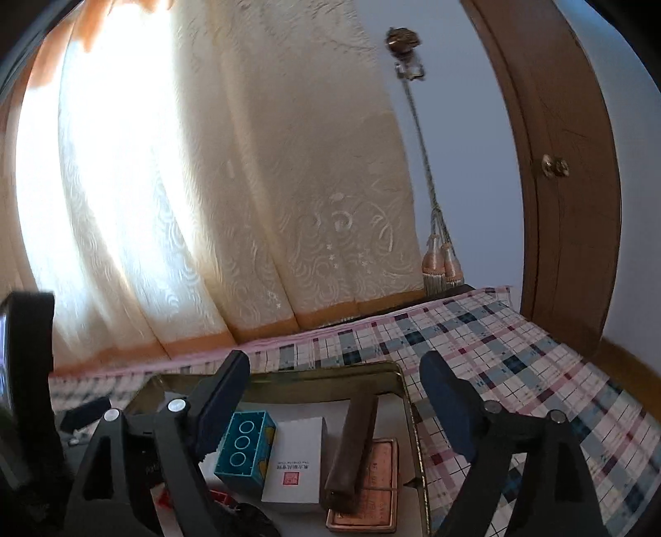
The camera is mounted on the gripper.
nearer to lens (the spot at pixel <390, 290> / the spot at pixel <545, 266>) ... The spot at pixel <390, 290>
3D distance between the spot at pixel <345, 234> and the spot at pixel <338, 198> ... 4.9 cm
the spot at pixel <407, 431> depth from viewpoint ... 17.5 cm
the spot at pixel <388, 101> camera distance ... 26.9 cm
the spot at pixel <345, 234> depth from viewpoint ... 33.5 cm
